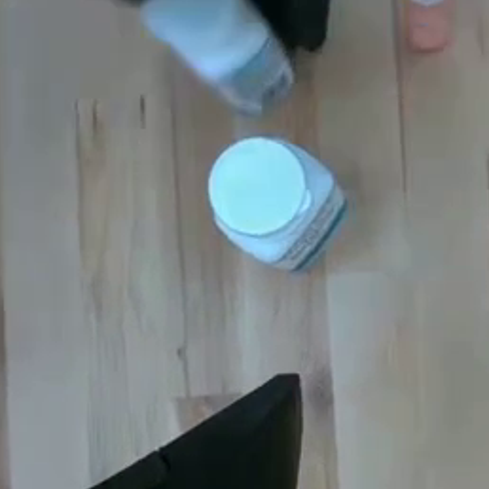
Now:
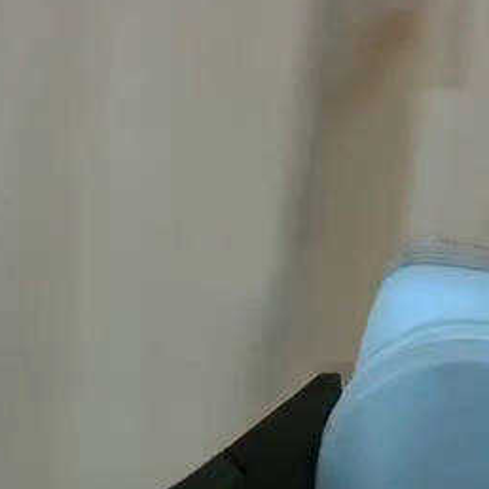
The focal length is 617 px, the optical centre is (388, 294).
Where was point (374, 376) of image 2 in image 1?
moved
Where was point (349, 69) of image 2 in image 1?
out of view
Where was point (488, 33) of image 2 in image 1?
out of view
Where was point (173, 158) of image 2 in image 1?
out of view
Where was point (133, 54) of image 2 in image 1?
out of view
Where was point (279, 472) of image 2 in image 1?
on the gripper
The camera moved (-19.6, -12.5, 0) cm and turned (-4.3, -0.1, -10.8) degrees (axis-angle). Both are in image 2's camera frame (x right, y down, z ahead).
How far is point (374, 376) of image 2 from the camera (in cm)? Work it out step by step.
In image 1: it moved, so can't triangulate
Estimated depth ~ 7.8 cm
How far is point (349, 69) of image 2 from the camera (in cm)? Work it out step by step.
In image 1: out of view, so can't triangulate
Estimated depth ~ 32.3 cm
